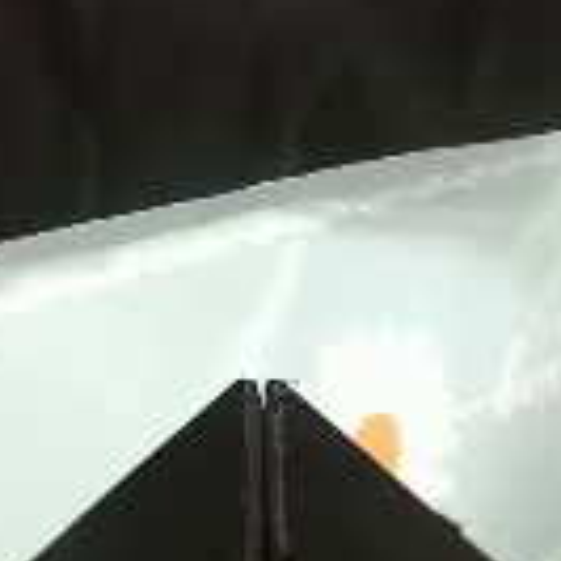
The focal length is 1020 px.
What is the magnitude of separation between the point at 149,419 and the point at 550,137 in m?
0.29

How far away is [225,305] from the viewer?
391 mm

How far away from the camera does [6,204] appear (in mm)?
323

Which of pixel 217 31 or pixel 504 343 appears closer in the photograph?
pixel 217 31

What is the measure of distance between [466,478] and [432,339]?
0.253 ft

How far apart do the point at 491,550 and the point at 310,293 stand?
0.634 ft

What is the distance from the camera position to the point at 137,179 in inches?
14.09

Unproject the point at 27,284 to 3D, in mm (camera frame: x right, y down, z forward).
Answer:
(-83, 1, 331)

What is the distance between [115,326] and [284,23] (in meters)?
0.14

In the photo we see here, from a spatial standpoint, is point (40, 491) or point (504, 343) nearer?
point (40, 491)

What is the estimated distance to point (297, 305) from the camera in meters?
0.42

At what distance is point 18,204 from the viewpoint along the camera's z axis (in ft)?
1.07

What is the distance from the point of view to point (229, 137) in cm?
38.6

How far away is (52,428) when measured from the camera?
340mm

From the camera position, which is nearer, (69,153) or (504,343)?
(69,153)

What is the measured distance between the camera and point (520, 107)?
1.687ft

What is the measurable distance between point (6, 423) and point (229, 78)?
5.98 inches

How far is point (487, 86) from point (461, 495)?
0.662ft

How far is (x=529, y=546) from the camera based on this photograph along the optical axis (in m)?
0.55

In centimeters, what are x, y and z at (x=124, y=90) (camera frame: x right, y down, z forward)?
(-5.4, -6.6, 35.1)

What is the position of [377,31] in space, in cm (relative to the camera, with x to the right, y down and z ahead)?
(4.2, -10.8, 43.8)
